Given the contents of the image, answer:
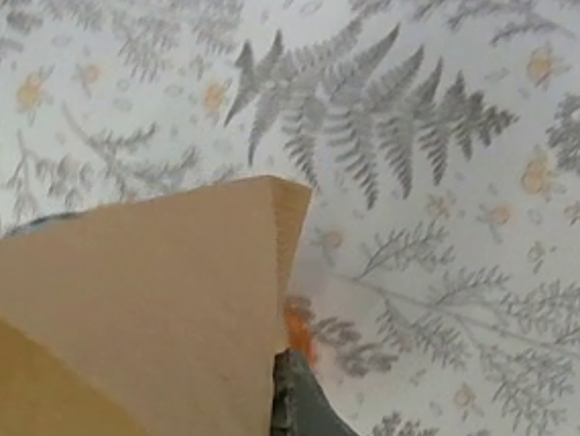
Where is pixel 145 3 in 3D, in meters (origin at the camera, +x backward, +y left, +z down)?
(-0.479, 0.085, -0.126)

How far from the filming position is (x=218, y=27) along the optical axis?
467mm

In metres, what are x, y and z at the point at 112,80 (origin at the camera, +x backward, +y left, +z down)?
(-0.476, 0.104, -0.080)

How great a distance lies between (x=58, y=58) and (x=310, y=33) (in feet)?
0.506

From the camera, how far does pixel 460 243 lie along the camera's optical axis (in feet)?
1.382

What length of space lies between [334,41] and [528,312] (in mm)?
181

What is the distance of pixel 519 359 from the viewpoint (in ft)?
1.332

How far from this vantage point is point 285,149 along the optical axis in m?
0.448

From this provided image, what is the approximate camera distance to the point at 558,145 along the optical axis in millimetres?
419

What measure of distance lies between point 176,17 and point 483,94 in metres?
0.182

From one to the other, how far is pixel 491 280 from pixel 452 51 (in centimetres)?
12.5

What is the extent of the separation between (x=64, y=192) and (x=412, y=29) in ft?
0.722

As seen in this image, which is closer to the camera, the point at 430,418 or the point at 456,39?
the point at 430,418

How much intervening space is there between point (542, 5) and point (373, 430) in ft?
0.796

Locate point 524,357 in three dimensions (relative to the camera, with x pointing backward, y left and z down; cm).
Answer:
(-40.6, -12.0, 7.2)

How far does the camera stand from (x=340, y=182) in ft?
1.441

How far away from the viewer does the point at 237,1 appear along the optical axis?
1.533 ft

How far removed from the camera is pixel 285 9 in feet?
1.512

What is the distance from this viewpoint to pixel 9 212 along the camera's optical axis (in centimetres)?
47.6
